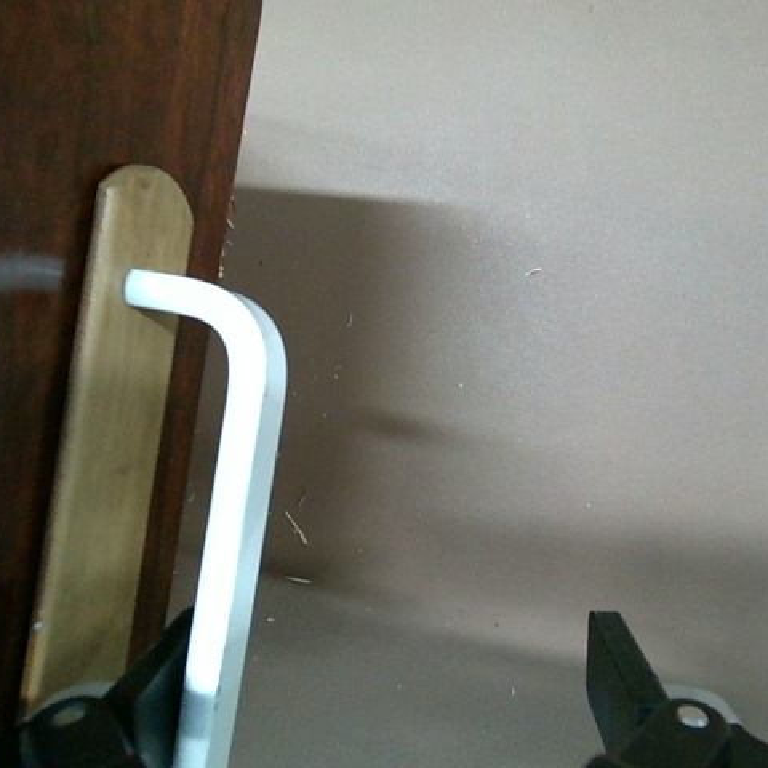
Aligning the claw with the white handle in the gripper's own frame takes 2 cm left and 7 cm up.
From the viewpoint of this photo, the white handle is 11 cm away.
